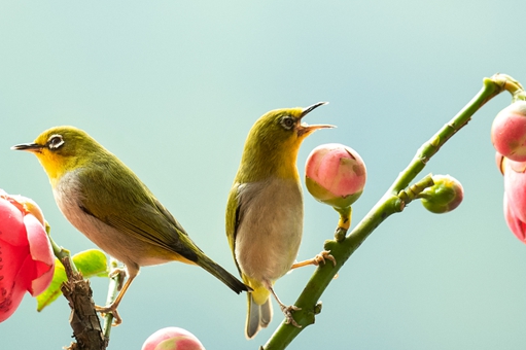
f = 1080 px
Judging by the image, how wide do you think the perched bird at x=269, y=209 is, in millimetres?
33
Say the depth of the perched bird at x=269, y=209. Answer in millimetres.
476
